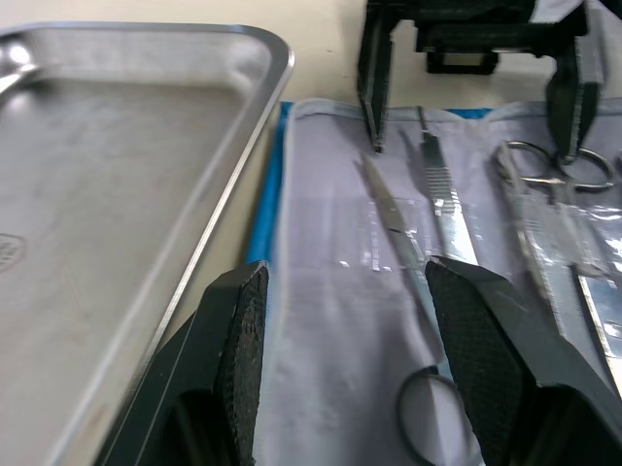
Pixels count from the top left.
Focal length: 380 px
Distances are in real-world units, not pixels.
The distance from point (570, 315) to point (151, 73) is 23.8 cm.
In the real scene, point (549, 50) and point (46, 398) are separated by 24.0 cm, point to point.
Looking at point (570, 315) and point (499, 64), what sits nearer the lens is point (570, 315).
